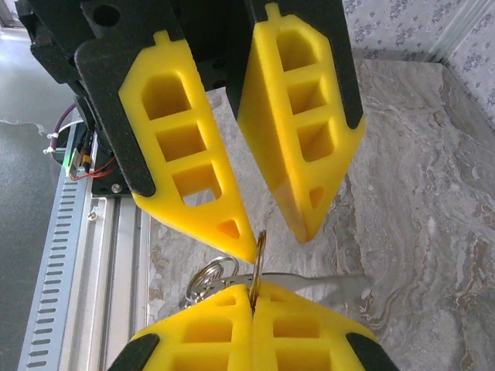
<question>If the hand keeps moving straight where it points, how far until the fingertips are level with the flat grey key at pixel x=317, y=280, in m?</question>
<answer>0.253 metres along the approach axis.</answer>
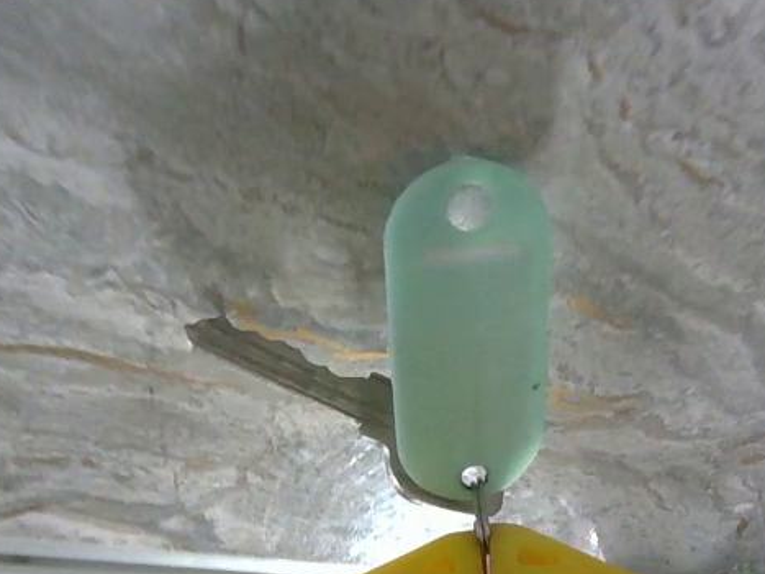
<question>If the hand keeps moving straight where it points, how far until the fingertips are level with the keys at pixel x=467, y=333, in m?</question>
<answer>0.009 metres along the approach axis.</answer>
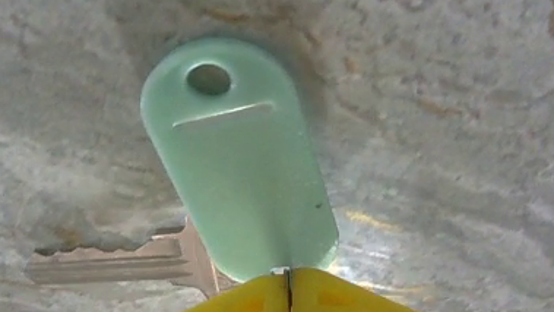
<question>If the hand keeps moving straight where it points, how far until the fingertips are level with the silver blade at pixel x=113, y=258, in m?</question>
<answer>0.014 metres along the approach axis.</answer>
